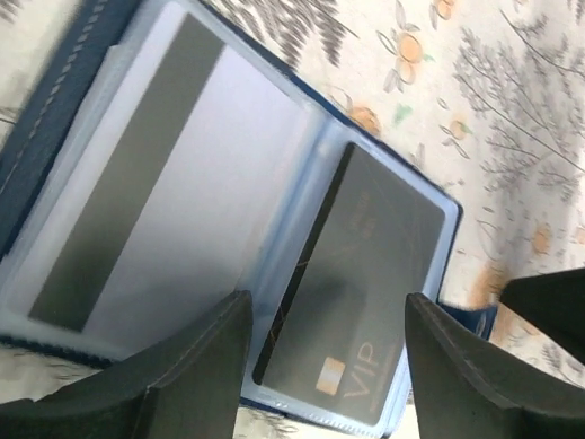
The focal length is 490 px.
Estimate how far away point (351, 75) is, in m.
0.177
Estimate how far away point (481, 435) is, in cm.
7.7
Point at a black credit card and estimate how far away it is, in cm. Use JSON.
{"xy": [331, 349], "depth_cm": 16.1}
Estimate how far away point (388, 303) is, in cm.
17.5
